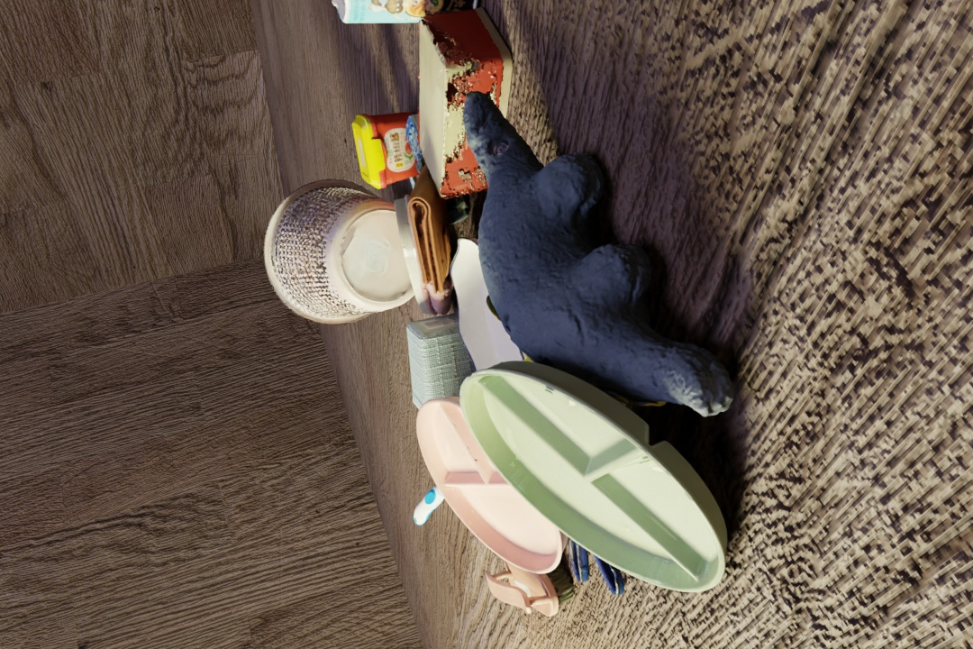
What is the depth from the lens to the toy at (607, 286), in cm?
61.4
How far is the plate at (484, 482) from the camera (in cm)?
91.6
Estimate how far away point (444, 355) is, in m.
1.018
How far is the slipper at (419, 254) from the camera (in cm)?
103.5
